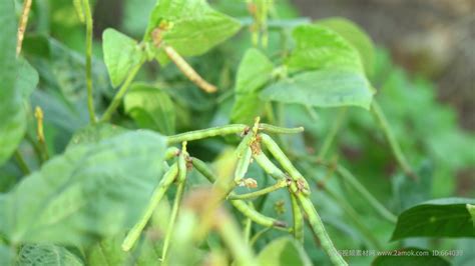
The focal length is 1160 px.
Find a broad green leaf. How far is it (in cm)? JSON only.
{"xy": [322, 89], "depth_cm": 93.7}
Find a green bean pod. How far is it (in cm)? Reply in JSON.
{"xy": [238, 202], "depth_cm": 79.5}
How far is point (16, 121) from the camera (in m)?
0.692
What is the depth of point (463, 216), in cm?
86.5
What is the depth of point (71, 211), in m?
0.654
